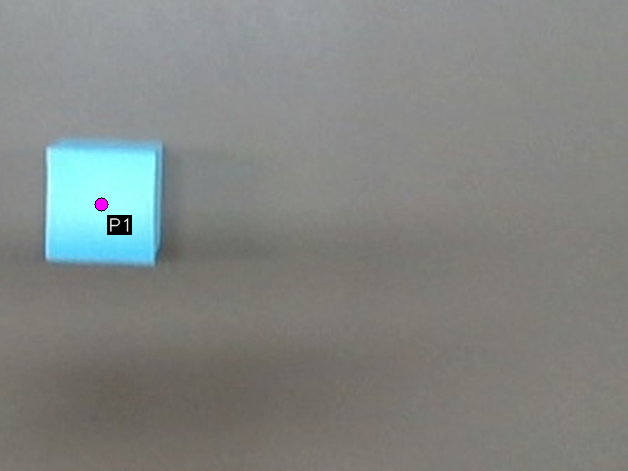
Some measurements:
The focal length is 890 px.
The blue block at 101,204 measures 6.1 centimeters across.
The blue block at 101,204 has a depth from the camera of 47.1 centimeters.
